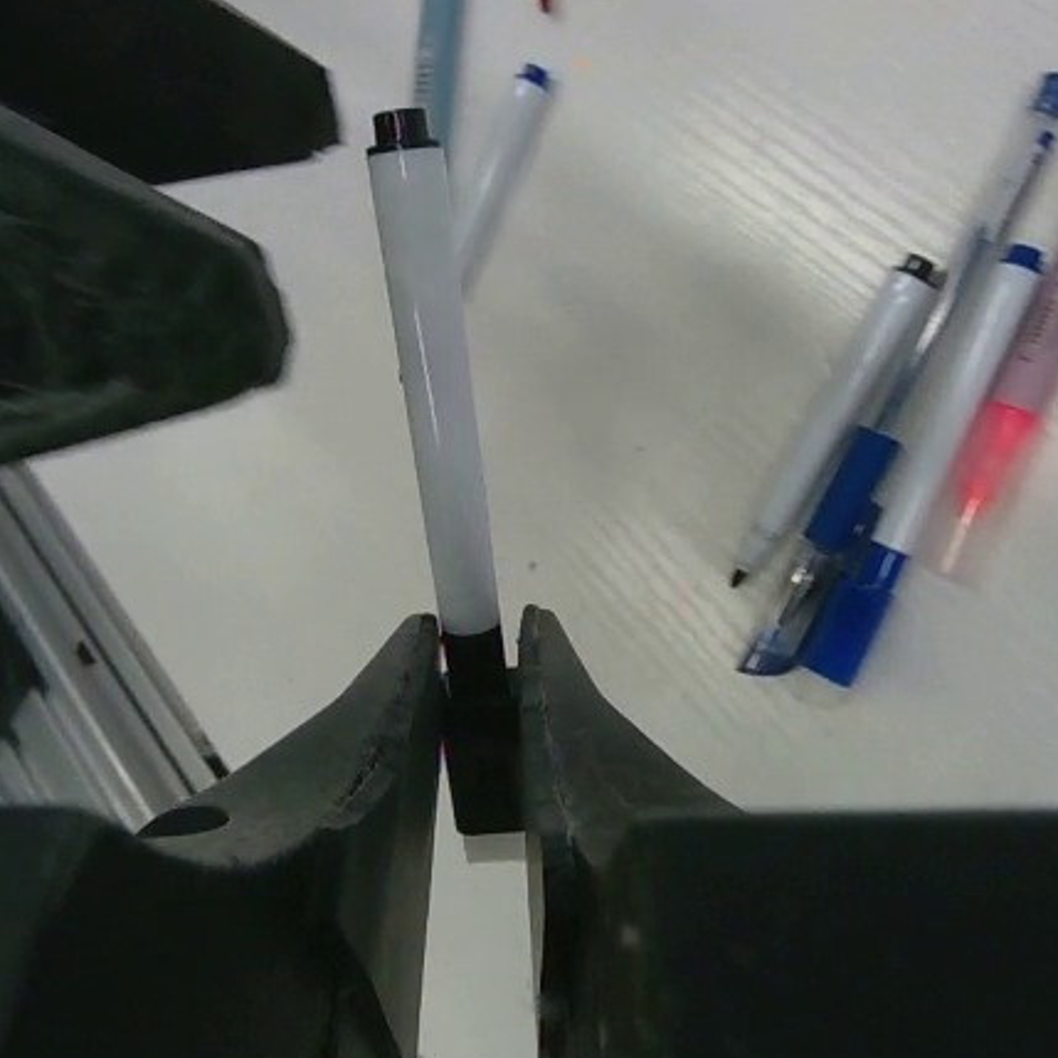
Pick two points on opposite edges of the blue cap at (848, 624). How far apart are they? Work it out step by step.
Real size ≈ 3.2 cm
Edge pixels: (822, 677), (886, 549)
Size in pixels = √((886 − 822)² + (677 − 549)²) = 143 px
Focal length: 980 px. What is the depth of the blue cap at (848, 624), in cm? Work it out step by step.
Distance = focal length × real size ÷ size in pixels = 980 × 3.2 ÷ 143 = 21.9 cm
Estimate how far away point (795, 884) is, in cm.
3.2
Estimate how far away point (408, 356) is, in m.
0.132
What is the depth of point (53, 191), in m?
0.073
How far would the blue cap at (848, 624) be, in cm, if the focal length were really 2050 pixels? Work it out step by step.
Distance = focal length × real size ÷ size in pixels = 2050 × 3.2 ÷ 143 = 45.9 cm
